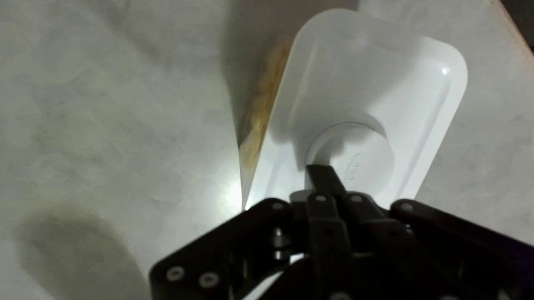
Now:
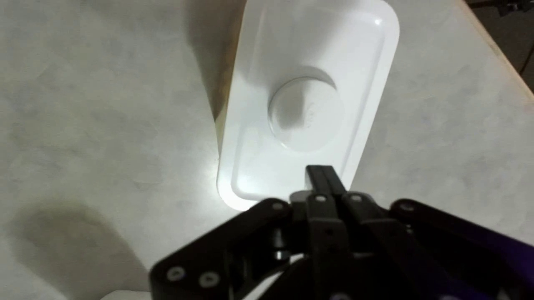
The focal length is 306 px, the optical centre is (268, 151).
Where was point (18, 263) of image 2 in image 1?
[21, 269]
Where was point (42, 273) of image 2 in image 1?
[44, 282]
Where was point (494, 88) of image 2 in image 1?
out of view
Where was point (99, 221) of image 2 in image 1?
[110, 236]
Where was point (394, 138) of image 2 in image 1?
[434, 182]
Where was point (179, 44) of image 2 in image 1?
[218, 62]
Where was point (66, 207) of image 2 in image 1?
[78, 217]
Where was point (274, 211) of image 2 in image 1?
on the gripper
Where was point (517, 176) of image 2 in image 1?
out of view
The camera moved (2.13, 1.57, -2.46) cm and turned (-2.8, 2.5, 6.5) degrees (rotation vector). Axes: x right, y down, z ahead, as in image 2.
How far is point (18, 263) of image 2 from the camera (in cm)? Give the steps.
Same point in image 1: (21, 269)
Lens distortion: small
Without the rotation = (21, 269) rotated by (2.8, -2.5, -6.5) degrees = (18, 284)
Disparity in y = 284 − 263 = 21 px
Pixels from centre = 284 − 151 = 133 px
Depth = (focal length × move down − pixels from centre × move ahead) ÷ disparity = (306 × 1.57 − 133 × (-2.46)) ÷ 21 = (480.42 − (-327.18)) ÷ 21 = 807.6 ÷ 21 = 38.5 cm
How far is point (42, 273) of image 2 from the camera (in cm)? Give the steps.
Same point in image 1: (44, 282)
Lens distortion: small
Without the rotation = (44, 282) rotated by (2.8, -2.5, -6.5) degrees = (44, 294)
Disparity in y = 294 − 273 = 21 px
Pixels from centre = 294 − 151 = 143 px
Depth = (focal length × move down − pixels from centre × move ahead) ÷ disparity = (306 × 1.57 − 143 × (-2.46)) ÷ 21 = (480.42 − (-351.78)) ÷ 21 = 832.2 ÷ 21 = 39.6 cm
